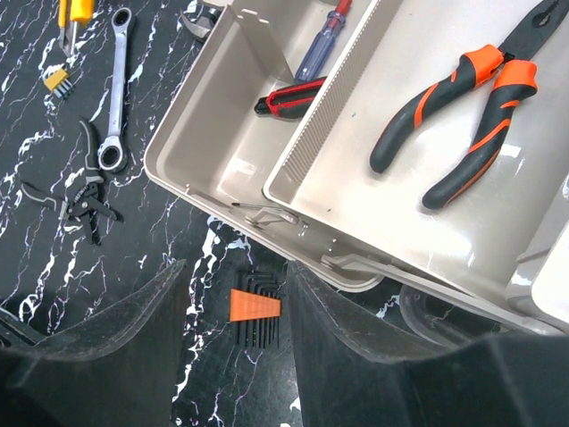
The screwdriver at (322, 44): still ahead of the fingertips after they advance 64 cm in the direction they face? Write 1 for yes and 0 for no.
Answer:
0
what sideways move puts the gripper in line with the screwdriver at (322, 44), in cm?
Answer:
For the screwdriver at (322, 44): 9.6 cm right.
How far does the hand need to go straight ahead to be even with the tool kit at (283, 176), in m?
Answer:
Close to 0.084 m.
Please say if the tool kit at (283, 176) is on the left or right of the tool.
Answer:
The tool kit at (283, 176)? right.
